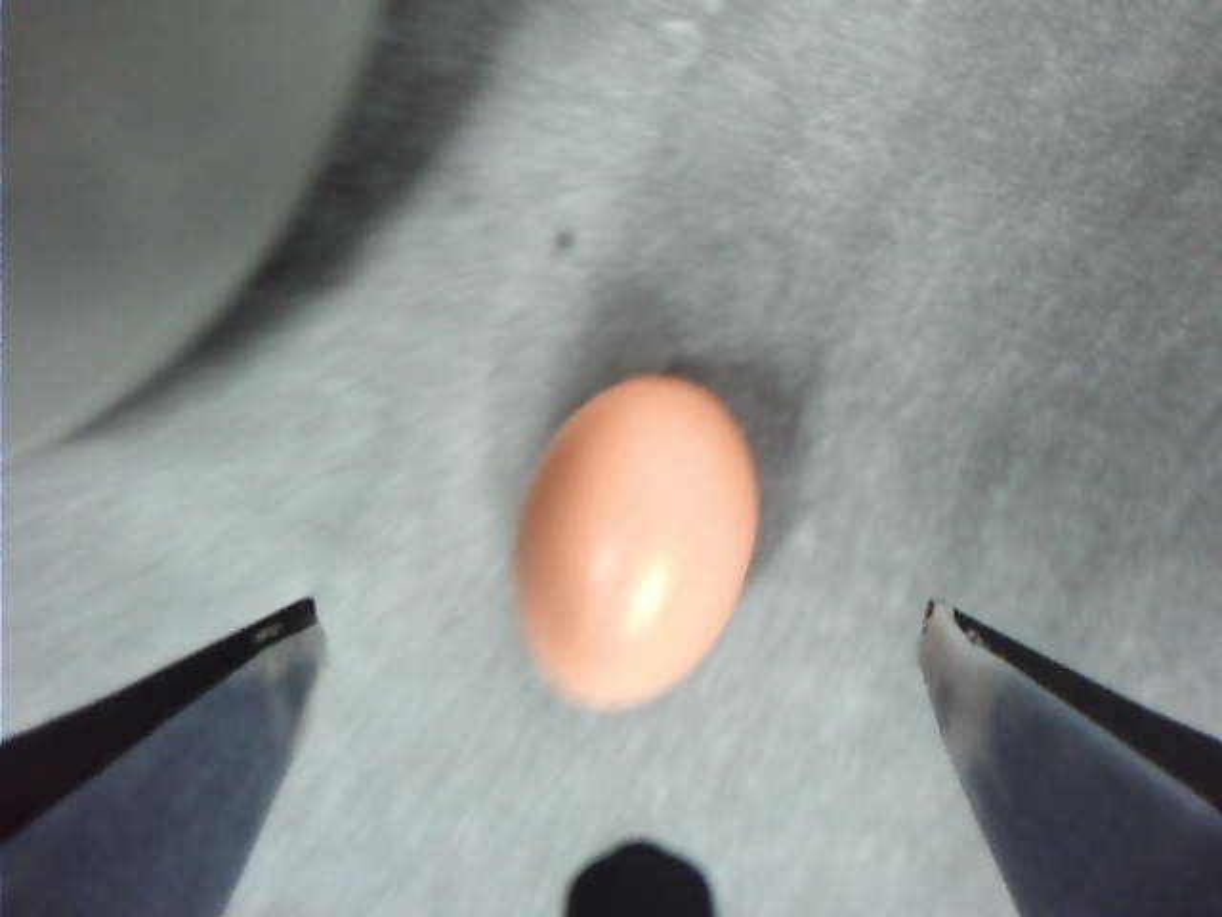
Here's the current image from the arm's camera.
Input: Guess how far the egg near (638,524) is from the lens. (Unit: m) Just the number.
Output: 0.15
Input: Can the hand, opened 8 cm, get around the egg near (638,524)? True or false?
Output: true
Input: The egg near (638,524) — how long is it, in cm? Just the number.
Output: 6
